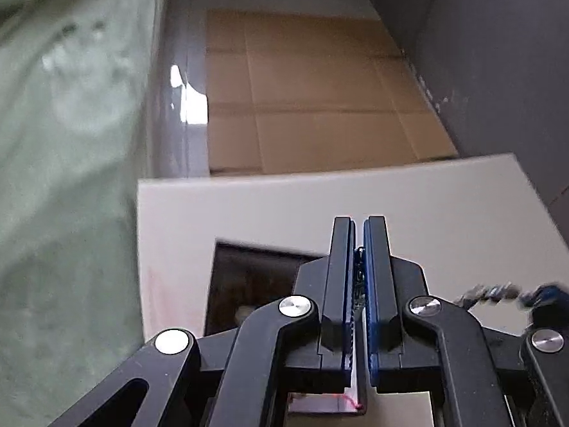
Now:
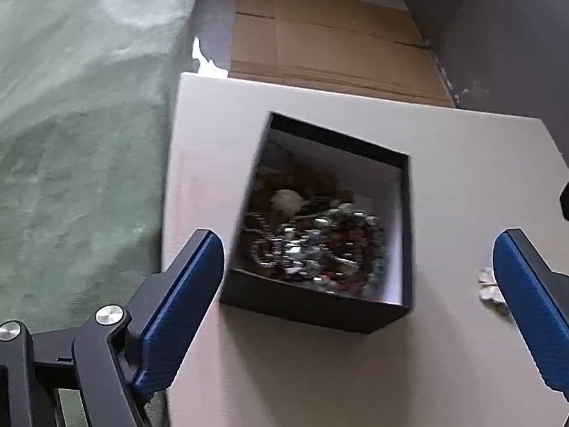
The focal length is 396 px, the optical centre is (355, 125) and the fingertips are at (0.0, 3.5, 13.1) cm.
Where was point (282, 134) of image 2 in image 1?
[233, 252]
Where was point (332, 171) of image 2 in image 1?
[286, 278]
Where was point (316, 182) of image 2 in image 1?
[273, 292]
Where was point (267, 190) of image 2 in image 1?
[229, 305]
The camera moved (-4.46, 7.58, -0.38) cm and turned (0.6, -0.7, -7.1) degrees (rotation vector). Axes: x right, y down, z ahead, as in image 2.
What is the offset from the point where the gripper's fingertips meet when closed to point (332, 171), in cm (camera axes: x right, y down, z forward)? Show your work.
Same point in image 1: (286, 278)
Lens distortion: too large to triangulate
Depth ≈ 27.7 cm
Right of the camera = (x - centre x) * depth / focal length = (332 - 355) * 27.7 / 396 = -1.6 cm
Down from the camera = (y - centre y) * depth / focal length = (171 - 125) * 27.7 / 396 = 3.2 cm
From the fingertips = (right, down, depth) - fingertips = (-1.6, 3.2, 27.7) - (0.0, 3.5, 13.1) = (-1.6, -0.3, 14.6) cm
Between the fingers? no
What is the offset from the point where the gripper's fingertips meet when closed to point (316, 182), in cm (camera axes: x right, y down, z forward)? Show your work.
Same point in image 1: (273, 292)
Lens distortion: too large to triangulate
Depth ≈ 27.1 cm
Right of the camera = (x - centre x) * depth / focal length = (316 - 355) * 27.1 / 396 = -2.7 cm
Down from the camera = (y - centre y) * depth / focal length = (182 - 125) * 27.1 / 396 = 3.9 cm
From the fingertips = (right, down, depth) - fingertips = (-2.7, 3.9, 27.1) - (0.0, 3.5, 13.1) = (-2.7, 0.4, 14.0) cm
Between the fingers? no
